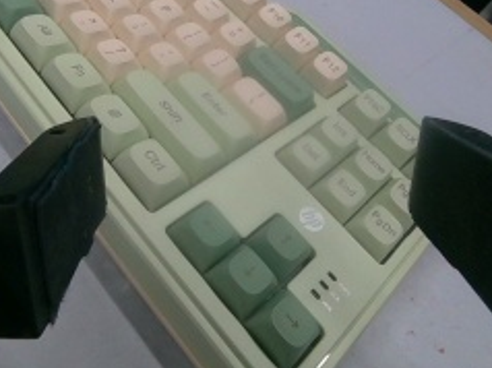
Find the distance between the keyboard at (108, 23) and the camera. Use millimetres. Approximately 193 mm.
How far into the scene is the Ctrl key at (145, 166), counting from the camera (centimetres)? I'd say 15.2 cm.
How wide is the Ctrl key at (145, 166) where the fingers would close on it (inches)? That'd be about 0.9 in.
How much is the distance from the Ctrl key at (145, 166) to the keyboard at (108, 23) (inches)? ~3.0 in
